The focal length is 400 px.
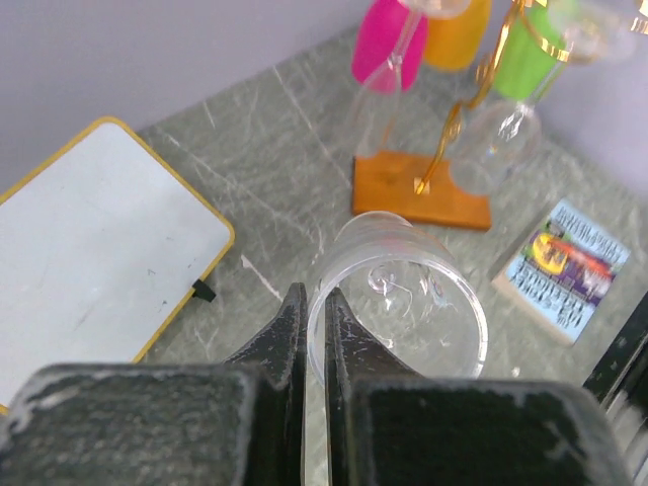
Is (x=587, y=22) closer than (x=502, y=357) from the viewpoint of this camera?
Yes

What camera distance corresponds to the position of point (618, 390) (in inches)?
20.55

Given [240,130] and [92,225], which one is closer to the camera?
[92,225]

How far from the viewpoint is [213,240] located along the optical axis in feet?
1.675

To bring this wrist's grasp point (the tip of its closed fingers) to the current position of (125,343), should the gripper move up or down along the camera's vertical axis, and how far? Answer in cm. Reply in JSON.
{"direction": "down", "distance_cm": 9.0}

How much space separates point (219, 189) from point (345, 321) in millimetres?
518

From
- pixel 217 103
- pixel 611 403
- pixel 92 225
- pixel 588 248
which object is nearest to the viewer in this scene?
pixel 92 225

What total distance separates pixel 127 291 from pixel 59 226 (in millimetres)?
96

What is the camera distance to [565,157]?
2.325ft

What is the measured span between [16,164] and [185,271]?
0.280 metres

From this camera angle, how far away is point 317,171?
0.625 meters

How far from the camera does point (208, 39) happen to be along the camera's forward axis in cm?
58.7

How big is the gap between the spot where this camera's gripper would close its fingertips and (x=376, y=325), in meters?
0.047

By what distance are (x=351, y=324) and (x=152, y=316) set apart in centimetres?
41.2

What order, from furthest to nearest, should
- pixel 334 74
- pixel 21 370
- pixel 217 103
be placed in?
pixel 334 74, pixel 217 103, pixel 21 370

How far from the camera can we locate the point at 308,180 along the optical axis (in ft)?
2.019

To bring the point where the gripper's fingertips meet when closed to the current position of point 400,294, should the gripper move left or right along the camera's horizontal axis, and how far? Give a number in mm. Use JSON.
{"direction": "right", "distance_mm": 36}

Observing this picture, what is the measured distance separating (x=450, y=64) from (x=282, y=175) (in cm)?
27.9

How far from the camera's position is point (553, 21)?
11.26 inches

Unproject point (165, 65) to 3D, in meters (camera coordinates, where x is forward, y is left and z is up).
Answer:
(0.568, 0.228, 0.261)

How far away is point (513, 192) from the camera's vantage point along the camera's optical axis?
25.80 inches

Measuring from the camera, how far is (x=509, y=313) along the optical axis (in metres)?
0.553

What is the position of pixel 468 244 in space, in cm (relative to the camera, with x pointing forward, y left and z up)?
(59.7, -21.9, 0.2)

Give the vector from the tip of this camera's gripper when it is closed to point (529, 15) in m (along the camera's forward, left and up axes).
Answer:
(0.168, -0.165, 0.205)

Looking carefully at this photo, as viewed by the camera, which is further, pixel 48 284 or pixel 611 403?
pixel 611 403

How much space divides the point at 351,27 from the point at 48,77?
0.564 metres

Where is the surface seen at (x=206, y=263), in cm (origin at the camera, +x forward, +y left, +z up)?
(50.1, 14.8, -2.3)
